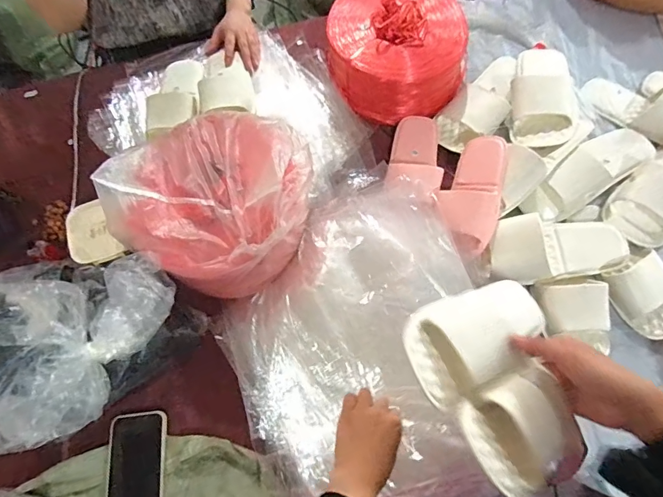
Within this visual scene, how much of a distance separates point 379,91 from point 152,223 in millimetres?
462

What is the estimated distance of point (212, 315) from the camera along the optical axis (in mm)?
683

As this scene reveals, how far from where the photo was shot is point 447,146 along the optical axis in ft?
2.503

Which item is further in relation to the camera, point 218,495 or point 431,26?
point 431,26

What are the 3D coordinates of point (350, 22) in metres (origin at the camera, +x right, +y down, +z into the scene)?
(0.035, -0.411, 0.754)

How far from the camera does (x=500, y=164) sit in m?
0.681

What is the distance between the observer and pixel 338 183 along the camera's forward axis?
76.4 cm

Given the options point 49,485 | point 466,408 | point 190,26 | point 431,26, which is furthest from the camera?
point 190,26

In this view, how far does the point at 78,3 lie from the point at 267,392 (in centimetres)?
79.4

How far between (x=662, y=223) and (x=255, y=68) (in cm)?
78.1

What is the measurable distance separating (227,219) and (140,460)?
365 mm

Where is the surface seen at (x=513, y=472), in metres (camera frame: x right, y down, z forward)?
(0.171, 0.212, 0.393)

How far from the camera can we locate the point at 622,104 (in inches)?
30.36

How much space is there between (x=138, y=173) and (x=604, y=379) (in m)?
0.609

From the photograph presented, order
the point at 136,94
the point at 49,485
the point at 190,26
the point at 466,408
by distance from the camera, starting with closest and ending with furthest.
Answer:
the point at 466,408
the point at 49,485
the point at 136,94
the point at 190,26

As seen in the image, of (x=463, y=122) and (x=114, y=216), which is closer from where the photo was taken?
(x=114, y=216)

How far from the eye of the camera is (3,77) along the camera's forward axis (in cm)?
155.2

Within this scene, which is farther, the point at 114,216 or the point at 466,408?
the point at 114,216

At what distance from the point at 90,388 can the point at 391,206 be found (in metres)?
0.500

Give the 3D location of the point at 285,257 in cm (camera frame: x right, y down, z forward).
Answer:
(-7.5, 1.5, 67.2)

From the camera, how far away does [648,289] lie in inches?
25.12

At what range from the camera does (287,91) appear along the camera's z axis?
82.2cm

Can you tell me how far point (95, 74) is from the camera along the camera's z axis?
85.8 cm
